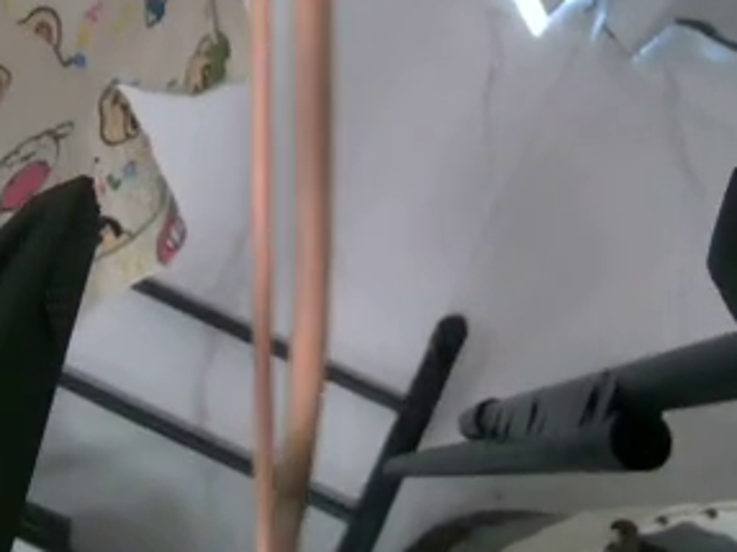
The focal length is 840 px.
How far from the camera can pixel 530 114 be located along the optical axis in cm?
114.1

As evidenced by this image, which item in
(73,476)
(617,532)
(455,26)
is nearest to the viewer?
(617,532)

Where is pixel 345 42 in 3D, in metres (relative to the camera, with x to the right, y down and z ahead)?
(-0.033, -0.328, 1.136)

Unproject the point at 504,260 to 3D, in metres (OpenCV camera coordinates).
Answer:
(0.177, -0.023, 1.098)

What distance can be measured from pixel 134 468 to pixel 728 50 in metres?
0.995

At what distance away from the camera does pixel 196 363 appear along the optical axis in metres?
1.025

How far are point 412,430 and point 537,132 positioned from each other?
44.1 centimetres

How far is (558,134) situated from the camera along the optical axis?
3.743 ft

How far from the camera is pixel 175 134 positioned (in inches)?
42.44

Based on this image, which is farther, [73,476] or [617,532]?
[73,476]

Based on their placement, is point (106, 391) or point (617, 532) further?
point (106, 391)

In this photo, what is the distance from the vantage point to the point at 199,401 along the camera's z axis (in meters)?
1.017

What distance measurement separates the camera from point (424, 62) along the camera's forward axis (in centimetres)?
113.8

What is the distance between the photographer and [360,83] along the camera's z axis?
1121 millimetres

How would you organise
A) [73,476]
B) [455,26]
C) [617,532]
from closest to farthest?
[617,532] → [73,476] → [455,26]

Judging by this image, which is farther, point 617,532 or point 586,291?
point 586,291

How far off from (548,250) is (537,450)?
738mm

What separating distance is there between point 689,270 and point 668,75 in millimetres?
283

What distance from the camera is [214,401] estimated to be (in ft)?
3.343

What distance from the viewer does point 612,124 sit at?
1154 mm

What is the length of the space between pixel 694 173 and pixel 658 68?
0.161 metres

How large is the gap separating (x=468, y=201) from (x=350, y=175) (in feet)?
0.529

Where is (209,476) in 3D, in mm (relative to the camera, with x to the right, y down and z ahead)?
(-191, 237, 1001)
